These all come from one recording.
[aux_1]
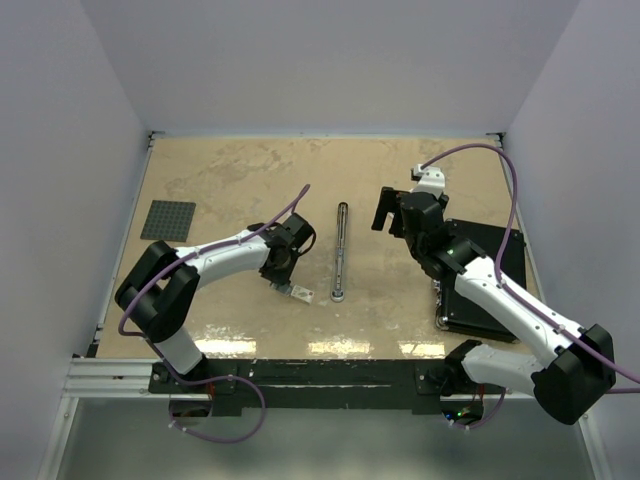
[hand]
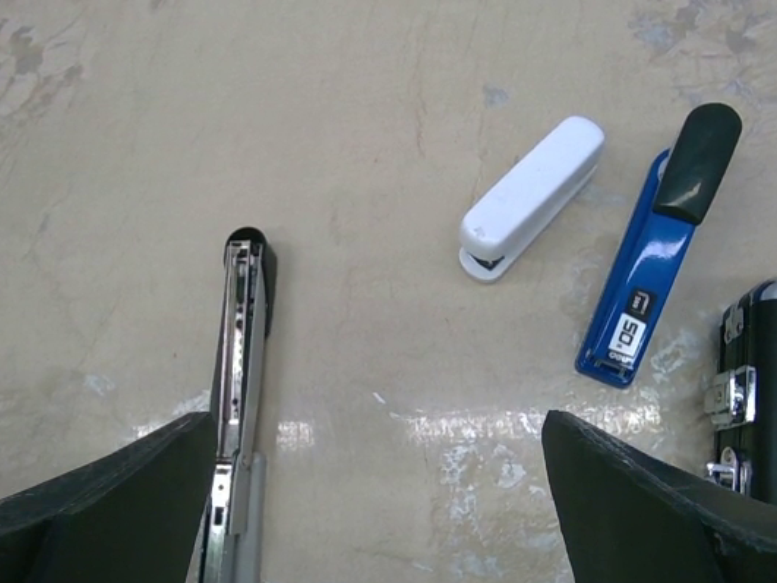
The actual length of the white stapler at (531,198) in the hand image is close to 10.8 centimetres.
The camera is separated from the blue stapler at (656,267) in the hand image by 29.3 centimetres.
